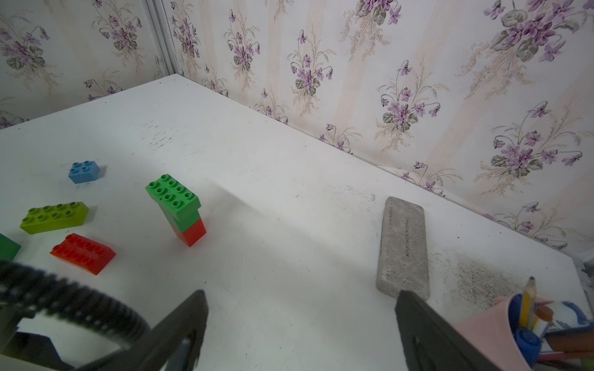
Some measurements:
From the viewpoint of this photo, the green brick is 26.9 cm away.
The side-to-side move that centers the gripper on the grey rectangular block is 15.9 cm to the right.
Depth-wise, along the approach, the grey rectangular block lies in front of the fingers by 18.6 cm.
